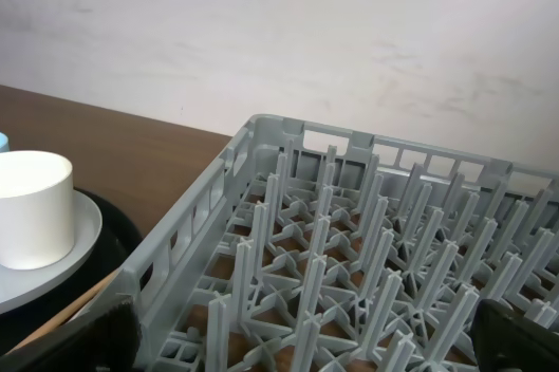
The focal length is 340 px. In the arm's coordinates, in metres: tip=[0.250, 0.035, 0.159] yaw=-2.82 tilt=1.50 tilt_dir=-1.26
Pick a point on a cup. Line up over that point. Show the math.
Cup: pixel (19, 181)
Where the gripper would land: below the image
Gap right in the image ≈ -0.240 m
Gap up in the image ≈ 0.200 m
Image right, in the arm's axes = (cos(yaw), sin(yaw)) = (cos(-2.82), sin(-2.82)) = (-0.949, -0.316)
Image up, in the arm's axes = (-sin(yaw), cos(yaw)) = (0.316, -0.949)
Move = gap right · image right + gap up · image up = -0.240 · (-0.949, -0.316) + 0.200 · (0.316, -0.949) = (0.291, -0.114) m
New position = tip + move = (0.250, 0.035) + (0.291, -0.114) = (0.541, -0.079) m
Length of the move = √(0.291² + (-0.114)²) = 0.313 m
Lined up to begin with (within 0.02 m)? 0.313 ≥ 0.02, so no
